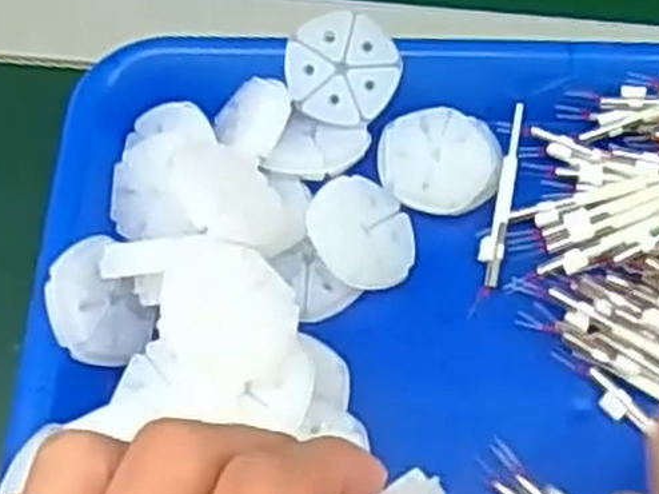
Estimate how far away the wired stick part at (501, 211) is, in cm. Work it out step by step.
Opposite edges: (515, 102), (484, 295)
Physical size ≈ 6.7 cm
Size in pixels = √((515 − 484)² + (295 − 102)²) = 195 px
Focal length ≈ 1010 px
Depth = focal length × physical size / size in pixels = 1010 × 6.7 / 195 = 34.7 cm
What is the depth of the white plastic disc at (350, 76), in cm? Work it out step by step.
Opposite edges: (283, 68), (402, 68)
Physical size ≈ 4.0 cm
Size in pixels = 402 − 283 = 119 px
Depth = focal length × physical size / size in pixels = 1010 × 4.0 / 119 = 33.9 cm
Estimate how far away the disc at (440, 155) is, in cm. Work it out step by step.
Opposite edges: (376, 156), (504, 156)
Physical size ≈ 4.4 cm
Size in pixels = 504 − 376 = 128 px
Depth = focal length × physical size / size in pixels = 1010 × 4.4 / 128 = 34.7 cm
